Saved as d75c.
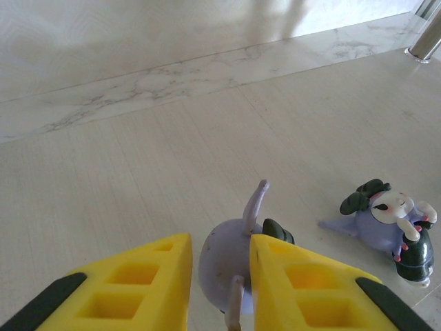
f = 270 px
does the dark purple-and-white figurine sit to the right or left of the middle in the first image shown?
right
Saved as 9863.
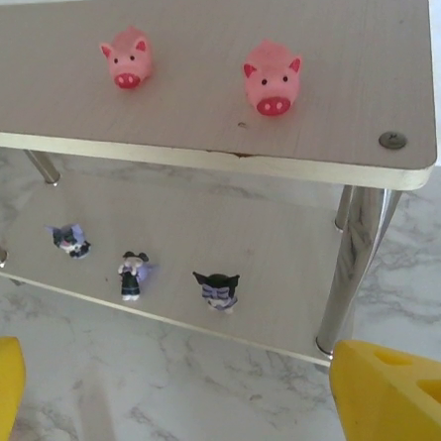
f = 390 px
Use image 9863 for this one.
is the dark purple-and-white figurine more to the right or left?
left
